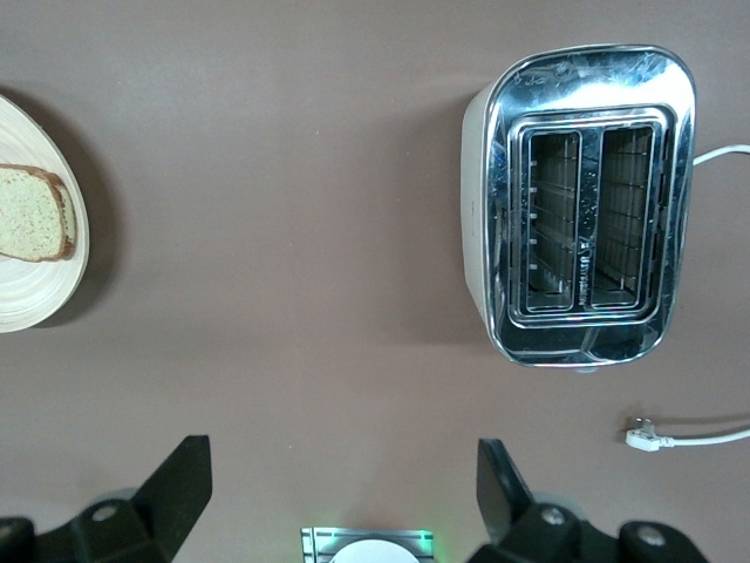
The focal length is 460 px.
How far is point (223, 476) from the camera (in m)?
0.66
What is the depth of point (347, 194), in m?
0.53
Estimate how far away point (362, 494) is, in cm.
65.2
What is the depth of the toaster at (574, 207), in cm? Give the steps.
Actual size: about 24.5 cm
Opposite edges: (570, 366), (580, 47)
Size in the image = sqrt((580 - 570)^2 + (366 - 47)^2) = 319 px
Depth = focal length * actual size / size in the image = 460 * 24.5 / 319 = 35.3 cm
